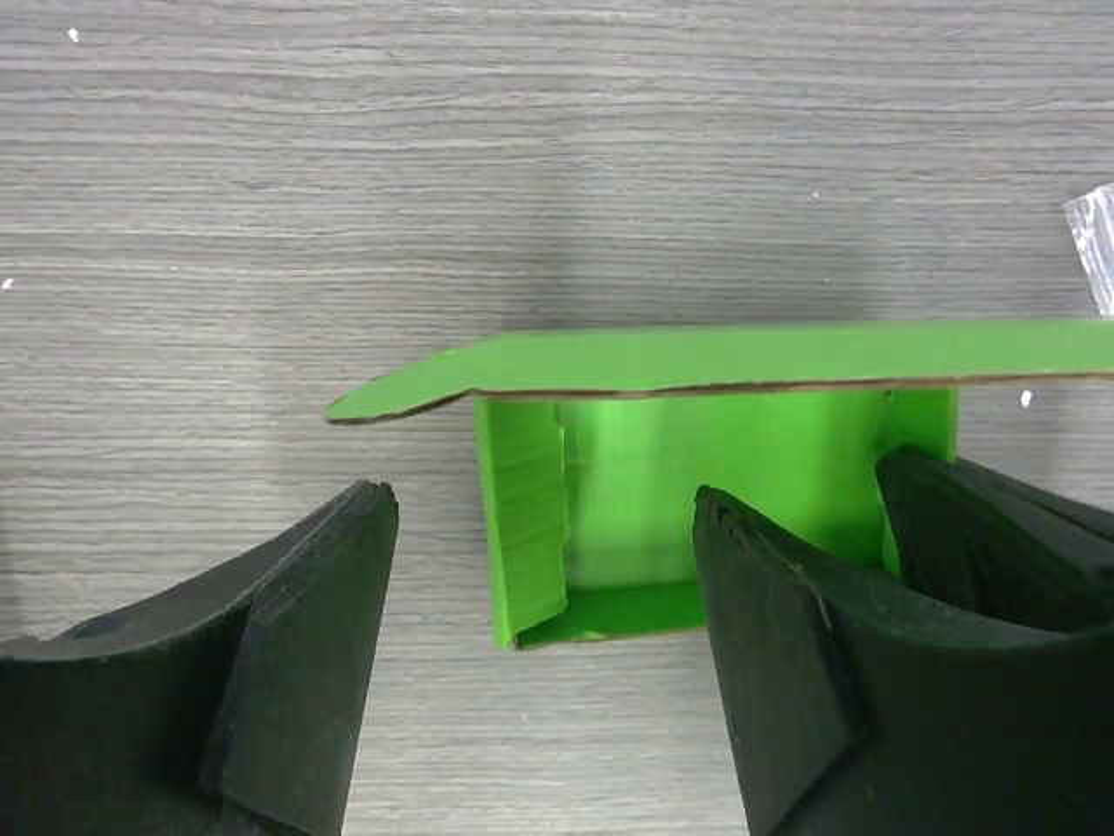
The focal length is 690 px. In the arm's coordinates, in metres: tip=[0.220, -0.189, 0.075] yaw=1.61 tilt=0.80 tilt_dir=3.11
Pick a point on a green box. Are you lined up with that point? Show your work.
Green box: pixel (604, 427)
Spot straight below the gripper: (534, 478)
Gap right in the image ≈ 0.022 m
Gap up in the image ≈ 0.011 m
Image right, in the arm's axes = (cos(yaw), sin(yaw)) = (cos(1.61), sin(1.61)) = (-0.039, 0.999)
Image up, in the arm's axes = (-sin(yaw), cos(yaw)) = (-0.999, -0.039)
Move = gap right · image right + gap up · image up = 0.022 · (-0.039, 0.999) + 0.011 · (-0.999, -0.039) = (-0.012, 0.022) m
Target = tip + move = (0.220, -0.189) + (-0.012, 0.022) = (0.208, -0.167) m
Distance to move = √((-0.012)² + 0.022²) = 0.025 m
Lined up (within 0.02 m)? 0.025 ≥ 0.02, so no
